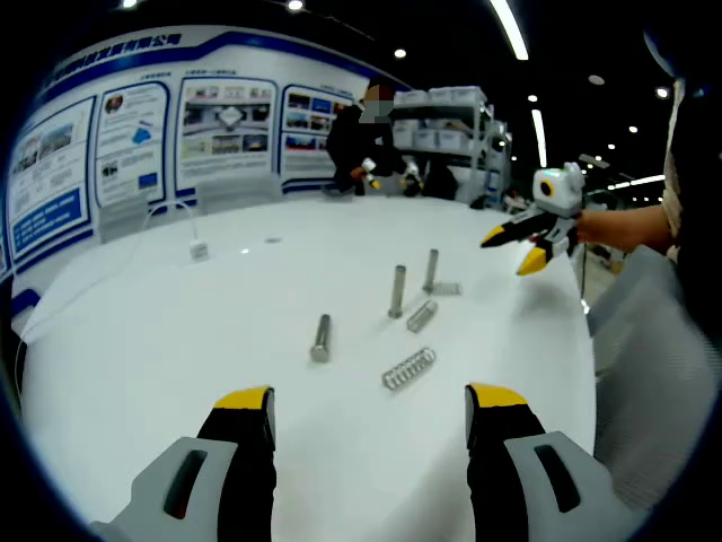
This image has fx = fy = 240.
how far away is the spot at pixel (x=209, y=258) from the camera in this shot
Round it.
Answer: 15 in
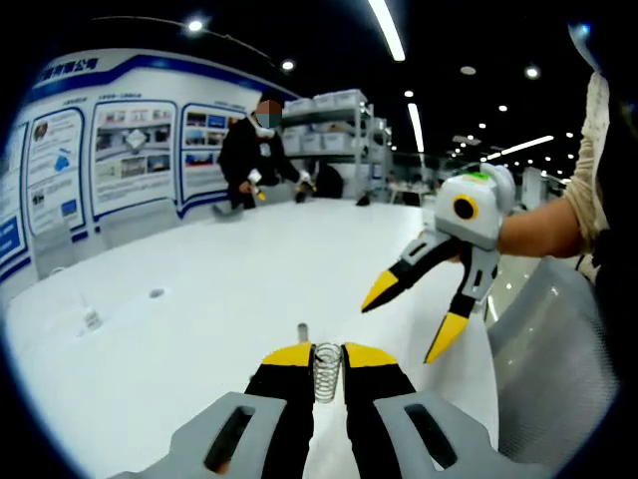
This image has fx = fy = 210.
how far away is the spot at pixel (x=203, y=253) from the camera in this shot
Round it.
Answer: 22 in
